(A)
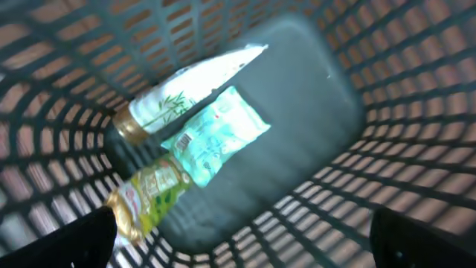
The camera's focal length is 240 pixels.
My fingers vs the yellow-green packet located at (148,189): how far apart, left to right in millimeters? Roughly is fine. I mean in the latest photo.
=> left by 95
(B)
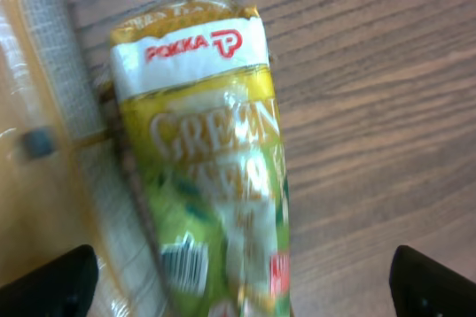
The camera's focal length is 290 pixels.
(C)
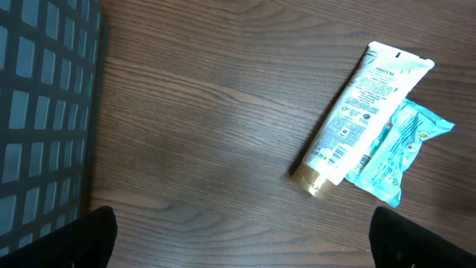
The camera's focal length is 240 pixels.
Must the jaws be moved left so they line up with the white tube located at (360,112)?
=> No.
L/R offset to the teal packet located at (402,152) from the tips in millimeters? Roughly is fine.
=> right by 192
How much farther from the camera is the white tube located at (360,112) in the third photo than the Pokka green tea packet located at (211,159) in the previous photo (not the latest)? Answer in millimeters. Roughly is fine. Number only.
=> 192
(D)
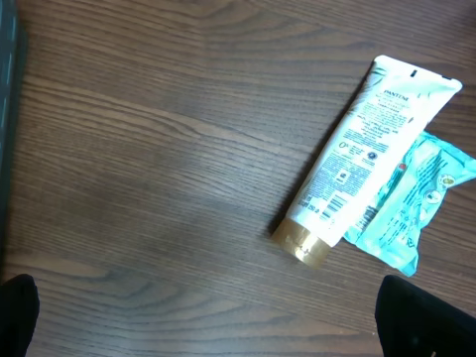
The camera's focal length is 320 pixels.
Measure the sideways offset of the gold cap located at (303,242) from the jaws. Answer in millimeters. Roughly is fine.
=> right by 87
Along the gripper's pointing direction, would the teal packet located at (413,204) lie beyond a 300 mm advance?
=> No.
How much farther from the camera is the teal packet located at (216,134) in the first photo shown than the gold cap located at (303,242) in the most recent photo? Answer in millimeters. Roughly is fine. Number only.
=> 63
